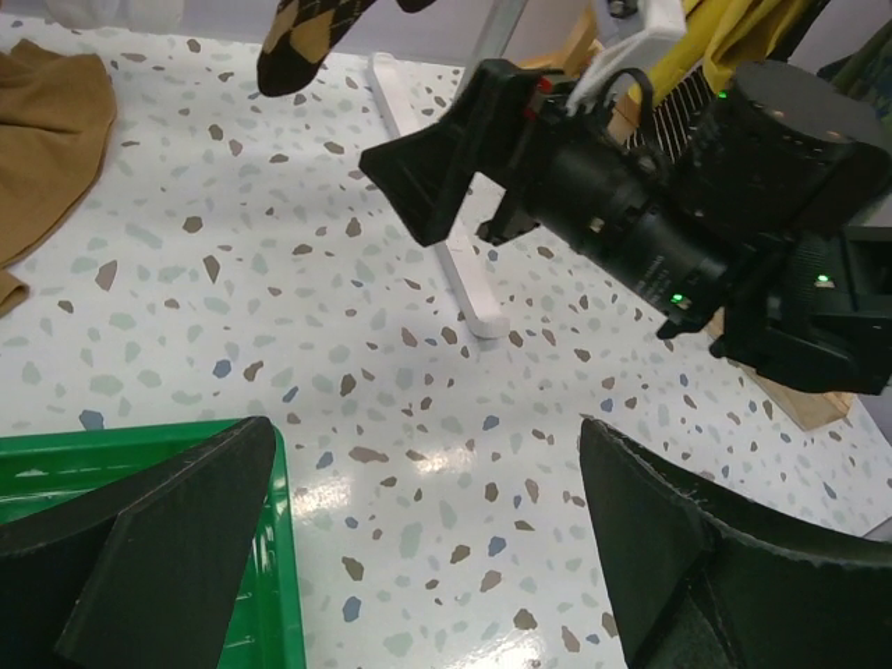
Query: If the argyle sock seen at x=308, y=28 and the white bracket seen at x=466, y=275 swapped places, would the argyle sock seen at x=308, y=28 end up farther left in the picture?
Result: no
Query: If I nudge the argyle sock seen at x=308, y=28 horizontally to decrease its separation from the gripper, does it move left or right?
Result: right
